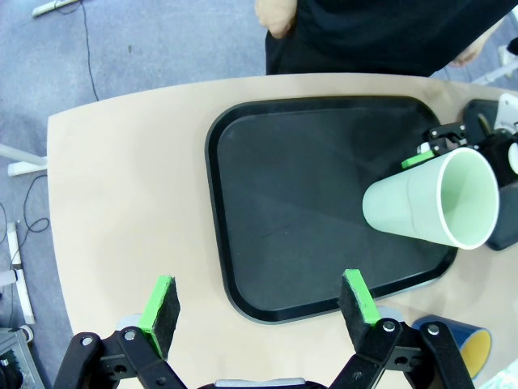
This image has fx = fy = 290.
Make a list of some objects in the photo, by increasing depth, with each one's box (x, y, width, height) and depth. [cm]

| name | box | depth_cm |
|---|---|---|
| light green cup | [363, 147, 136, 103] | 25.6 |
| blue cup | [412, 315, 79, 64] | 28.2 |
| black tray | [206, 96, 250, 226] | 35.0 |
| black tray | [463, 100, 55, 150] | 39.6 |

